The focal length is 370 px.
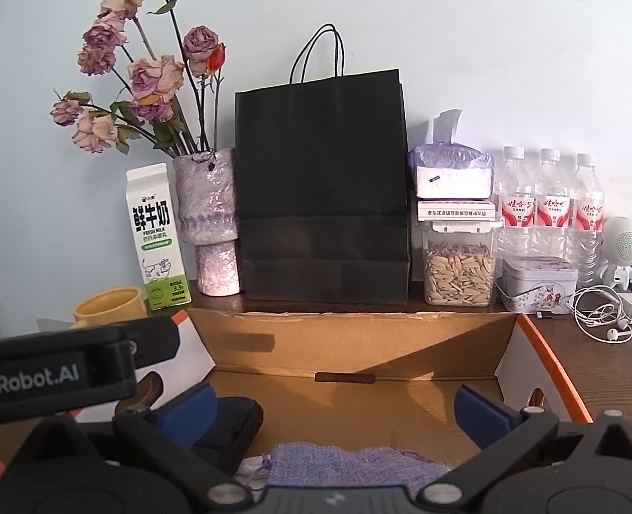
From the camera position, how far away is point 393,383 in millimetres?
323

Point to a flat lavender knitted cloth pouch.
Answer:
(350,461)

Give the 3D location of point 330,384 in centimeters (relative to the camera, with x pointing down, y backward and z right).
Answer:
(11.9, -33.0, 1.3)

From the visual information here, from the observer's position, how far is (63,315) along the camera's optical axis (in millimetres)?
953

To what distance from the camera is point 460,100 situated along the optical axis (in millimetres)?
508

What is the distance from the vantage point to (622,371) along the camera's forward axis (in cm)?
27.3

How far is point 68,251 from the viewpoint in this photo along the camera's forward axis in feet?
2.834

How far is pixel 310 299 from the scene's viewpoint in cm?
54.6

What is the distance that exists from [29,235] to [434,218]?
116.8 centimetres

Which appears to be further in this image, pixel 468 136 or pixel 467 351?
pixel 468 136

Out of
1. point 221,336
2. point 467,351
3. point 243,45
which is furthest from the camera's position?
point 243,45

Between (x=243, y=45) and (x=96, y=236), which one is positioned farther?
(x=96, y=236)

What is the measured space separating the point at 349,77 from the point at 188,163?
0.270m

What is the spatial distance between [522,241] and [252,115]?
44.5cm

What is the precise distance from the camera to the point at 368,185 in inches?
18.95

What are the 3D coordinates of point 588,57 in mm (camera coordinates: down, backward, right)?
(-350, -414, 436)

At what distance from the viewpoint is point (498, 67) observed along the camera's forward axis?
1.552 ft

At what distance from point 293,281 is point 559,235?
420 millimetres
